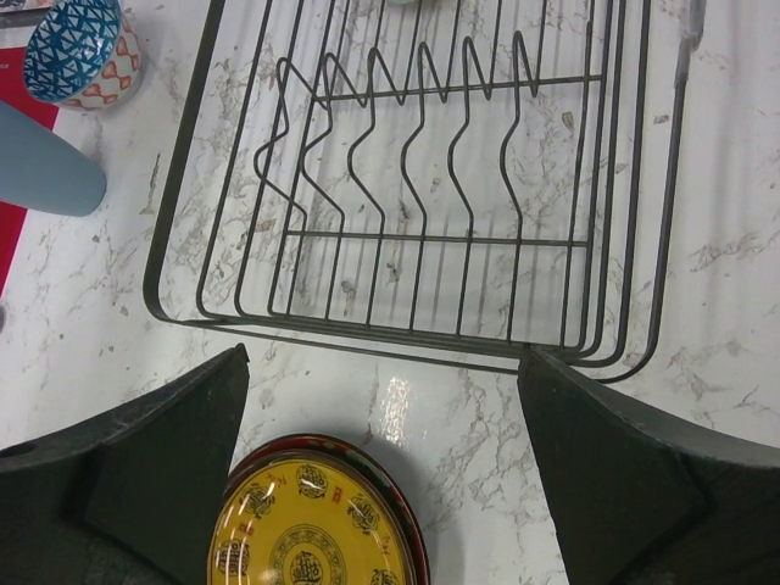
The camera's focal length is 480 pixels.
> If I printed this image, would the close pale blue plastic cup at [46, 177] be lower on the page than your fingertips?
No.
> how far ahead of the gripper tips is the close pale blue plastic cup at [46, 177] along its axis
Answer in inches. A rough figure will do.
Still 10 inches.
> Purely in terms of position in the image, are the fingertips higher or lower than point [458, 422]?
In the image, the fingertips appear higher than point [458, 422].
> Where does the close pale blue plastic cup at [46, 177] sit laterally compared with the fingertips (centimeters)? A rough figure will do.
It comes to 28 centimeters to the left.
